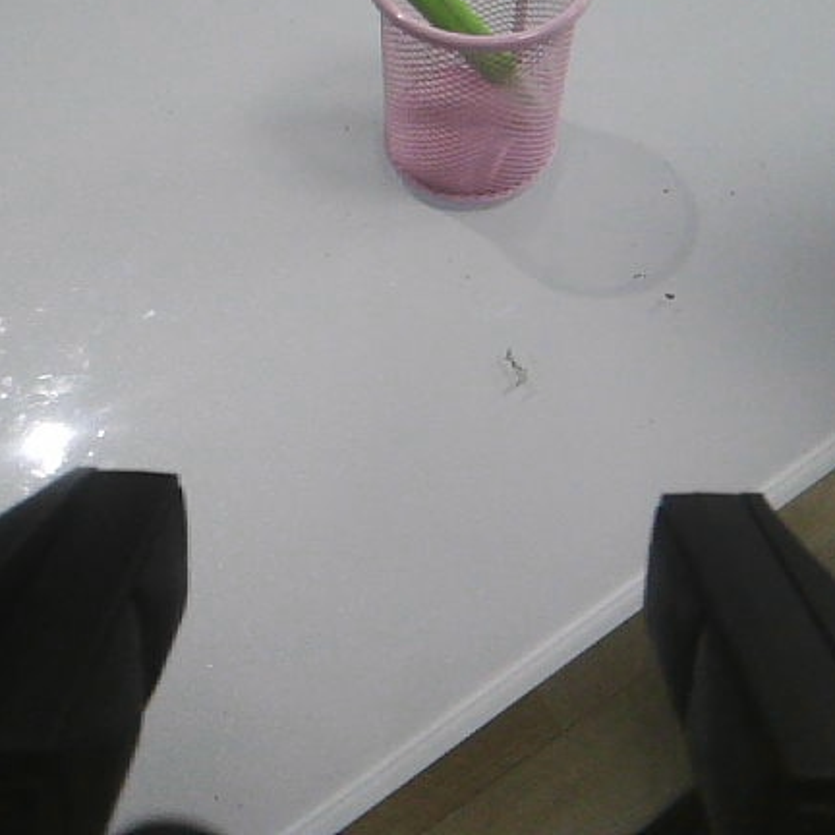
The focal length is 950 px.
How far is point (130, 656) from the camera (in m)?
0.091
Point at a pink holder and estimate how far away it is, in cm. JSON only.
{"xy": [470, 134], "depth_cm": 39.0}
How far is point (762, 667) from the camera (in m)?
0.081
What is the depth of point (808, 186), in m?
0.432
